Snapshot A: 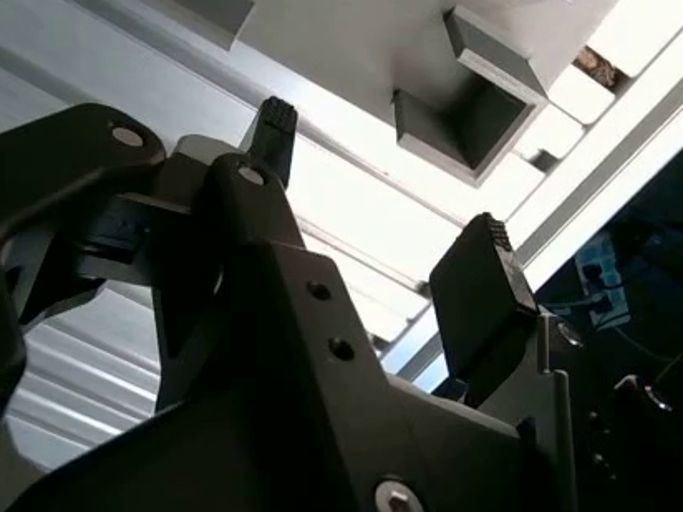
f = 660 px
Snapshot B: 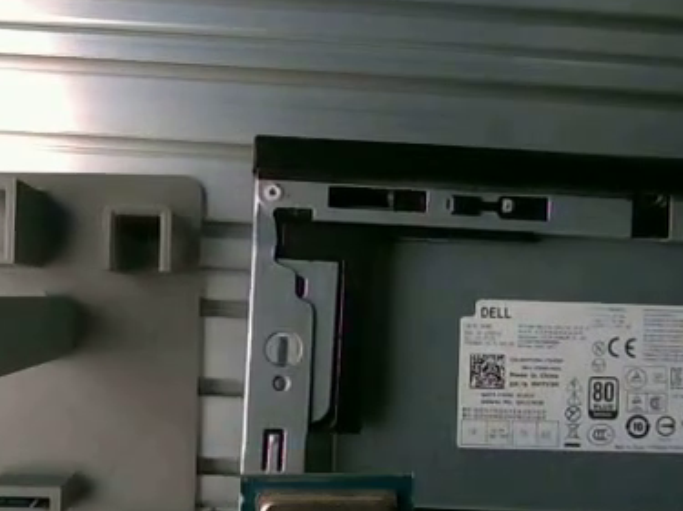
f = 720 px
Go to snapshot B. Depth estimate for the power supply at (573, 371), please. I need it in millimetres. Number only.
212

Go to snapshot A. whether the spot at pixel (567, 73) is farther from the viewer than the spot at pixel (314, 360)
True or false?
true

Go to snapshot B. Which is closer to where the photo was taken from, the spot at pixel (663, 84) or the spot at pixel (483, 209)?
spot at pixel (483, 209)

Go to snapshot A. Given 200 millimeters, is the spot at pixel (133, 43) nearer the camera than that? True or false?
false

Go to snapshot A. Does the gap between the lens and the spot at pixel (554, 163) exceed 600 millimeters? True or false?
false

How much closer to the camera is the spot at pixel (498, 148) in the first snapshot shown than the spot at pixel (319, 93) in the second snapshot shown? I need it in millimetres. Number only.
155

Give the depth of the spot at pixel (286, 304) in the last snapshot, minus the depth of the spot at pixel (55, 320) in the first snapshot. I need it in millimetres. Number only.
-136

